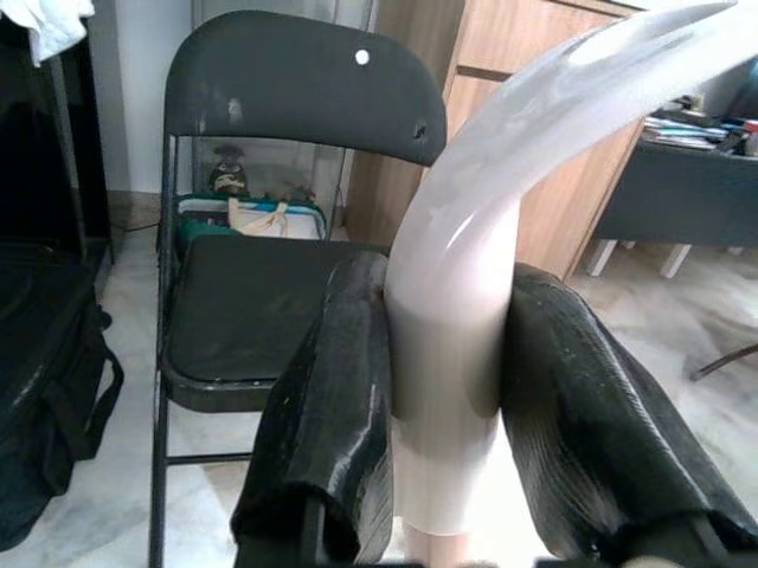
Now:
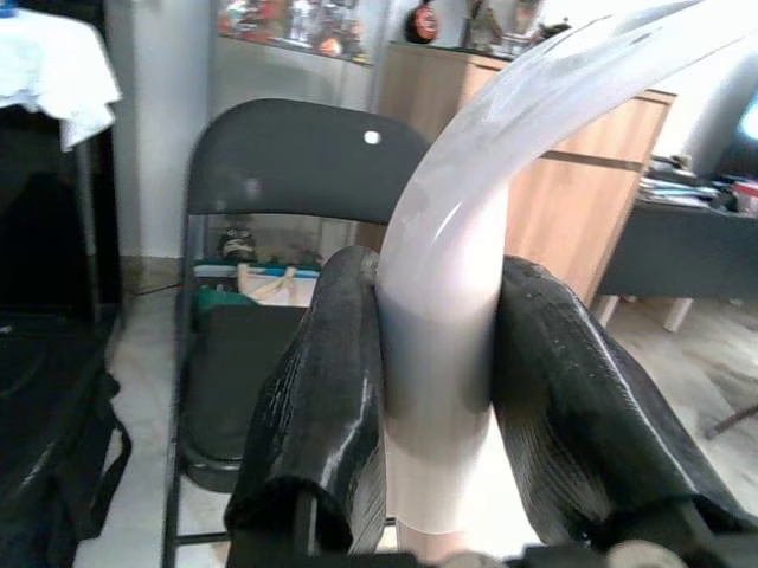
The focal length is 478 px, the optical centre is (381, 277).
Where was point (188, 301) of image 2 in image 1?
[170, 228]
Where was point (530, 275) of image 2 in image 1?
on the gripper
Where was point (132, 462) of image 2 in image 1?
[124, 390]
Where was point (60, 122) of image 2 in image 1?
[29, 31]
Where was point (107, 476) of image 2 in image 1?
[100, 403]
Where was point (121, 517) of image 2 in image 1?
[115, 441]
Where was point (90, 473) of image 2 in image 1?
[82, 398]
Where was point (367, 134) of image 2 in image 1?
[358, 53]
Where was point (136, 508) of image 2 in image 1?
[130, 433]
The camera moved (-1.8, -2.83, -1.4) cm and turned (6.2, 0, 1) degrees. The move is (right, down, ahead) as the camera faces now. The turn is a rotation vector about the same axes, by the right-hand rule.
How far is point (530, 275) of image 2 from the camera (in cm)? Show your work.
In image 1: it moves with the camera, so can't triangulate
Depth ≈ 7.8 cm
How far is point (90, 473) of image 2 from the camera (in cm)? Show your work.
In image 1: (82, 398)
Lens distortion: small
Corrected for the turn = (82, 398) rotated by (-6.2, 0, -1) degrees = (74, 460)
Shift in x = 74 - 90 = -16 px
Pixels from centre = 74 - 381 = -307 px
Depth = (focal length · move right - pixels from centre · move ahead) / shift = (478 · (-1.8) - (-307) · (-1.4)) / (-16) = (-860.4 - 429.8) / (-16) = -1290.2 / (-16) = 80.6 cm
